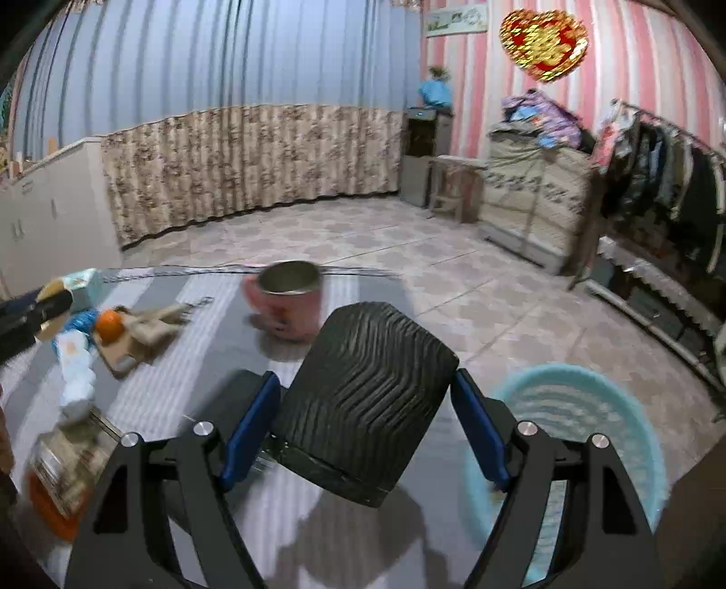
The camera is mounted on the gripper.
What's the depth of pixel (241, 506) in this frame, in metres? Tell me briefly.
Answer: The distance between the lens and pixel (241, 506) is 0.145m.
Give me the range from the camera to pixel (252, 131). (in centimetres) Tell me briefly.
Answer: The camera sees pixel (252, 131) at a depth of 185.7cm.
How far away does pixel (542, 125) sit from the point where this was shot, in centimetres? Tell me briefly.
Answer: Seen from the camera, pixel (542, 125) lies at a depth of 128.4cm.
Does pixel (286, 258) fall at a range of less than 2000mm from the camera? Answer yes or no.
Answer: yes
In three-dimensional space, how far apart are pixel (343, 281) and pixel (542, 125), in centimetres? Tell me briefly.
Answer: The actual distance between pixel (343, 281) and pixel (542, 125) is close to 183.4cm.
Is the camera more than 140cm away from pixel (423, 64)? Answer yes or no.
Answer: yes
